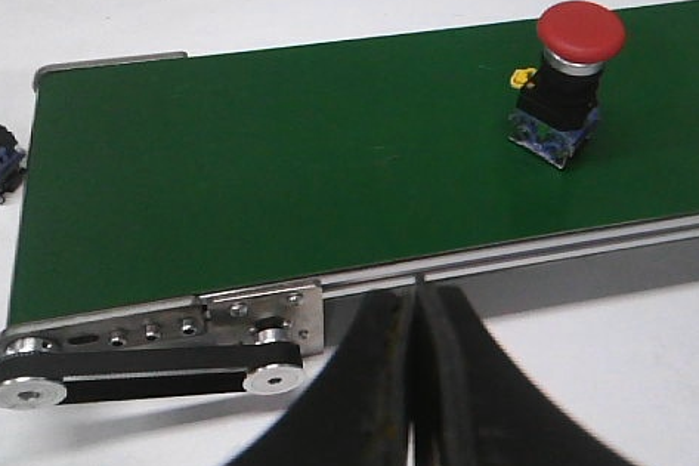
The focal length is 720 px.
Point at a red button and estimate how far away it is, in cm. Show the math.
Pixel: (580, 31)
Opposite edges: (538, 32), (624, 32)
Apparent size = 624 - 538 = 86 px
Real size ≈ 3.5 cm
Depth = focal length · real size / apparent size = 720 · 3.5 / 86 = 29.3 cm
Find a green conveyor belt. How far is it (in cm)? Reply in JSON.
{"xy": [222, 172], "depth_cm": 35.1}
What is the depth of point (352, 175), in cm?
35.4
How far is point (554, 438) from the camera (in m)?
0.074
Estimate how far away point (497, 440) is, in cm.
7.3
